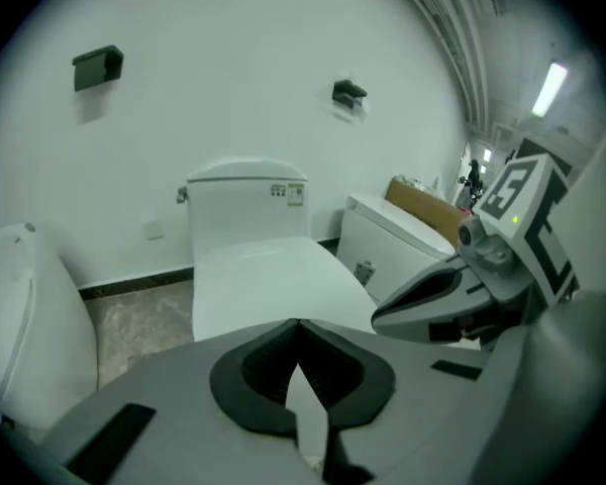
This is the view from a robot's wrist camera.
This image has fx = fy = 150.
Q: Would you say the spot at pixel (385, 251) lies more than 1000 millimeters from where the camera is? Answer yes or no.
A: no
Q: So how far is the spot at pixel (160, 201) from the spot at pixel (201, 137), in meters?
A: 0.320 meters
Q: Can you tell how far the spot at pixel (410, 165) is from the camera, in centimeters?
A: 136.5 centimeters
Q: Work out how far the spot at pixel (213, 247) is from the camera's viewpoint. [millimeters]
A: 392 millimeters
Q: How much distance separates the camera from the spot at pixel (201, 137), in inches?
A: 18.5 inches
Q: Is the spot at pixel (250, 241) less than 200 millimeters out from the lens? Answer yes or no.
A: no
